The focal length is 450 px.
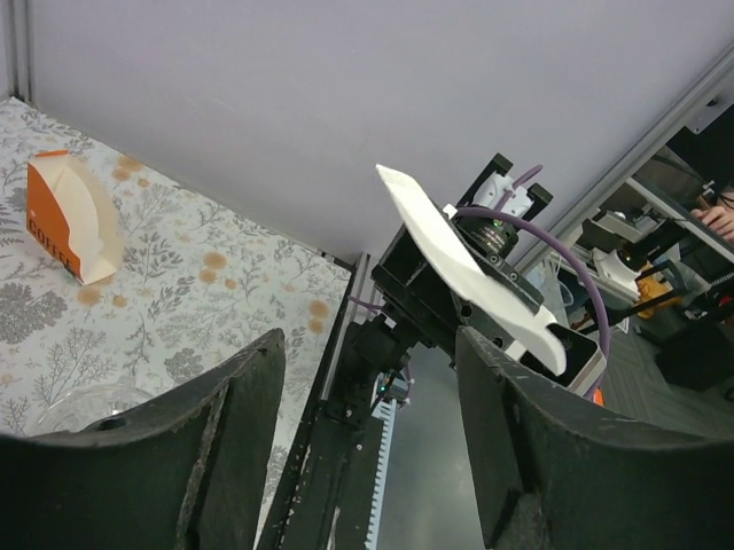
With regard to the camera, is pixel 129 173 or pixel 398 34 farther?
pixel 129 173

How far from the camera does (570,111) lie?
2.440 feet

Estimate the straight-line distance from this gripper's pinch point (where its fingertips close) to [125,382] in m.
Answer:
0.557

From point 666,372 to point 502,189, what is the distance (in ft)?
10.667

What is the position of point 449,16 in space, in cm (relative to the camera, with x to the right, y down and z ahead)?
(11.4, -39.5, 67.7)

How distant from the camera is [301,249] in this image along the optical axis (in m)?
0.912

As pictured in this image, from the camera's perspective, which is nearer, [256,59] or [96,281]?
[96,281]

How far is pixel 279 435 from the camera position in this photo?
2.096ft

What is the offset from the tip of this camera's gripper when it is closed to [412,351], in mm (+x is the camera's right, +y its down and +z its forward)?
(76, 125, 720)

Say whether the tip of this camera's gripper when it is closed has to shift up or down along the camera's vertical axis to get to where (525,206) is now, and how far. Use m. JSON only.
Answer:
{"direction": "up", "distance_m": 0.104}

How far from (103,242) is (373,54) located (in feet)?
1.646

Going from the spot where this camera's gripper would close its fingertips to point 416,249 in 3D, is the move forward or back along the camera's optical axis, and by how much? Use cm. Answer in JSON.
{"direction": "forward", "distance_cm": 13.1}

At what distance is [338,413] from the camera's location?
69.4 centimetres

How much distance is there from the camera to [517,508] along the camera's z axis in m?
0.081

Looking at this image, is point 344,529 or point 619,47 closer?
point 344,529

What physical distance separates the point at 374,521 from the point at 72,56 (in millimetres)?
928

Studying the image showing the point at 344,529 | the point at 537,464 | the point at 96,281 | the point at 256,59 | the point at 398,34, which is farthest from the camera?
the point at 256,59

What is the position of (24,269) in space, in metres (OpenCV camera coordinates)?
(-0.487, -0.009, 0.619)

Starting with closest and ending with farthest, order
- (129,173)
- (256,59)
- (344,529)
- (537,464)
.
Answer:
(537,464), (344,529), (256,59), (129,173)

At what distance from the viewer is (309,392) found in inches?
27.79

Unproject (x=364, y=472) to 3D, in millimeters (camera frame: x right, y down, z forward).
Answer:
(-14, 289, 658)

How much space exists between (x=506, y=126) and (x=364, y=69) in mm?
261

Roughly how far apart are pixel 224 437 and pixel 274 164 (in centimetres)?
85.0

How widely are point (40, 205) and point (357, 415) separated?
0.539m

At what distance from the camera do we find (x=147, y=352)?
627mm

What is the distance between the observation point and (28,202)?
621mm

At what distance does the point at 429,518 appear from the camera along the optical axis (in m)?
0.660
